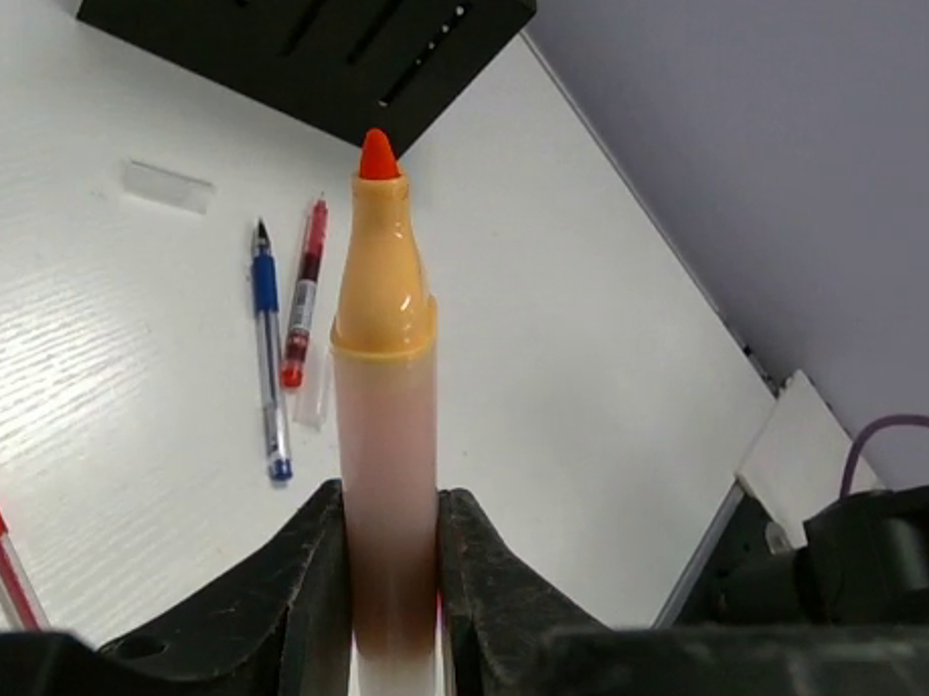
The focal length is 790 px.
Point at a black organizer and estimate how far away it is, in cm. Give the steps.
Position in the image: (353, 23)
Endpoints: (114, 34), (515, 34)
Apparent size = 515 − 114 = 401 px
Physical size ≈ 19.9 cm
Distance = focal length × physical size ÷ apparent size = 790 × 19.9 ÷ 401 = 39.2 cm
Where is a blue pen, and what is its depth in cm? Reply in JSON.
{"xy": [264, 262], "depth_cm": 38.1}
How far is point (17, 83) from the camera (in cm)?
34.5
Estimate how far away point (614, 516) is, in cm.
47.7
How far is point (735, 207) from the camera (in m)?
0.669
